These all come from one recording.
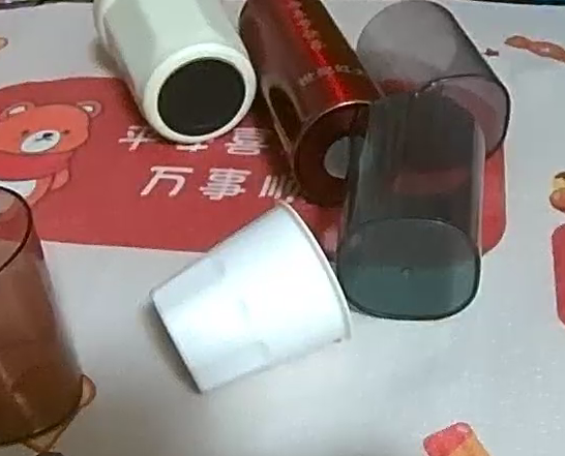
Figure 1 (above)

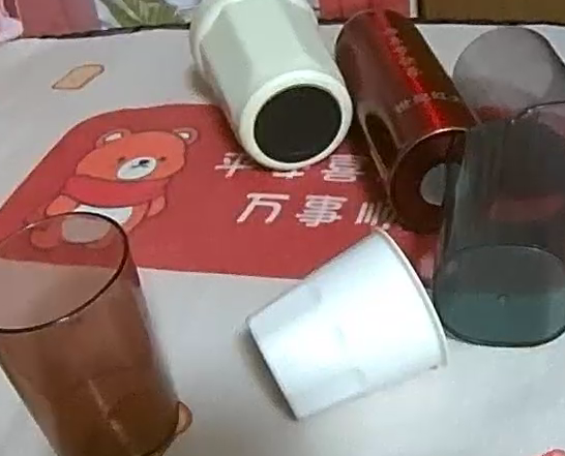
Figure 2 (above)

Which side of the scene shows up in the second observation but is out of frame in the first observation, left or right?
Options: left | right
left
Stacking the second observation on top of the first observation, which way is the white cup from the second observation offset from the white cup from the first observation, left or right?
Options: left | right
right
